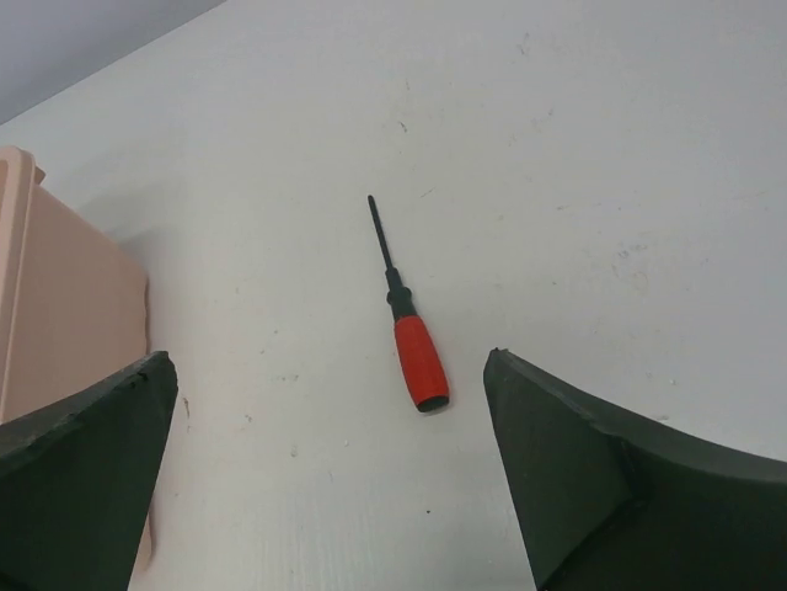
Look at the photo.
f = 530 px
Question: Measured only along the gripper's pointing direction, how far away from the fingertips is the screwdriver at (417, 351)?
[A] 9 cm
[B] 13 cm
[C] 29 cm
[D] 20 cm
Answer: [A]

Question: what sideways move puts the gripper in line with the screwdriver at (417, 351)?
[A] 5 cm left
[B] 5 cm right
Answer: [B]

